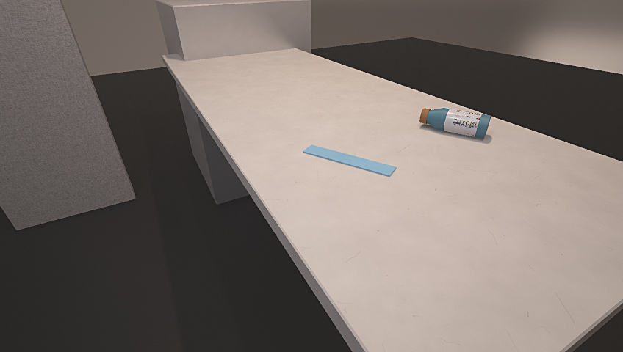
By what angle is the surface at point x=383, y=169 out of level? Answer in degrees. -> 2°
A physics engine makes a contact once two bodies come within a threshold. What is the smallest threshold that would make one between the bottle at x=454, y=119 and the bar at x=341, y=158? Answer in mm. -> 175 millimeters
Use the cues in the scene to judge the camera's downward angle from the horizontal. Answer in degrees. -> 32°
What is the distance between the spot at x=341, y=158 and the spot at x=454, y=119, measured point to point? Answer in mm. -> 238 millimeters
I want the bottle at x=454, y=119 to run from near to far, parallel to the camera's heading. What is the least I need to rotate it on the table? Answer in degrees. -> 56°
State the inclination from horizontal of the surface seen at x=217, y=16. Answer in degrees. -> 90°
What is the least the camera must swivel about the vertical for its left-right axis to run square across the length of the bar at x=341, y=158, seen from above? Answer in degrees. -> 57°
